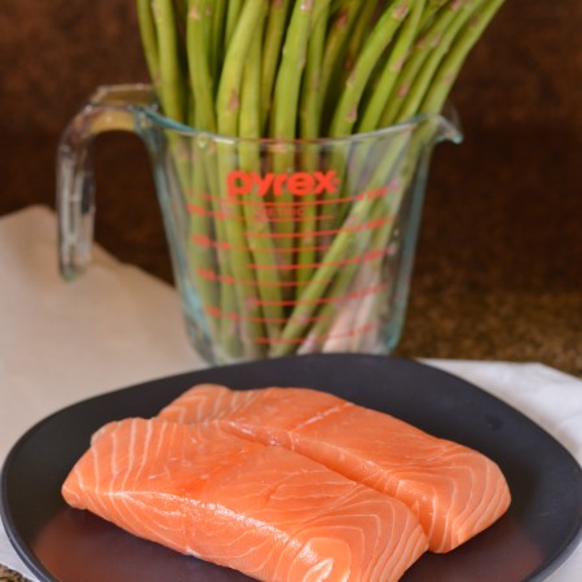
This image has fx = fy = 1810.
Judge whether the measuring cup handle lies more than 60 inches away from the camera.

Nope.

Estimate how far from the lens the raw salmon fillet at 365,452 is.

~32 inches.

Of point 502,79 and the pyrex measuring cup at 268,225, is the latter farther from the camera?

Nope.

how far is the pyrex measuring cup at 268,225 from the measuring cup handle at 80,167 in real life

~4 inches.

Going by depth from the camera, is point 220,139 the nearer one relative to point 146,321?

Yep.

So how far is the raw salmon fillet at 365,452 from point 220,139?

~7 inches.

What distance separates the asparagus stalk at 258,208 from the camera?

~35 inches.

